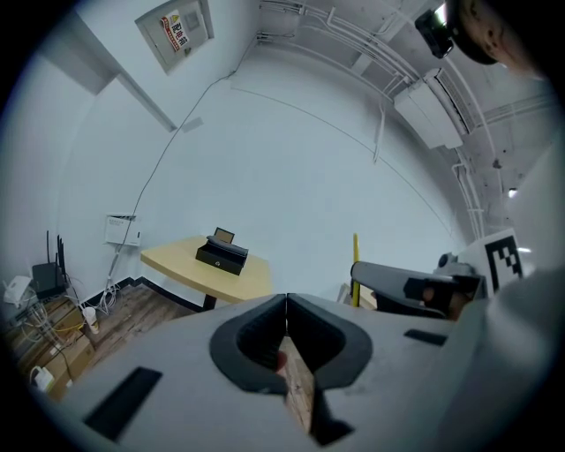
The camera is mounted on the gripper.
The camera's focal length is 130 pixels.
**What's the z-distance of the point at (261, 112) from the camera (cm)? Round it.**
97 cm

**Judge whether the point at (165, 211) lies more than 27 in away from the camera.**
Yes

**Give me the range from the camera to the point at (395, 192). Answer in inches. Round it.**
49 in

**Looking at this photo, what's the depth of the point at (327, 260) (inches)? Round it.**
45 in

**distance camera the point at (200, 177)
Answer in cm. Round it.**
93 cm

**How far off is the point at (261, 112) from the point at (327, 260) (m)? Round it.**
1.46 m

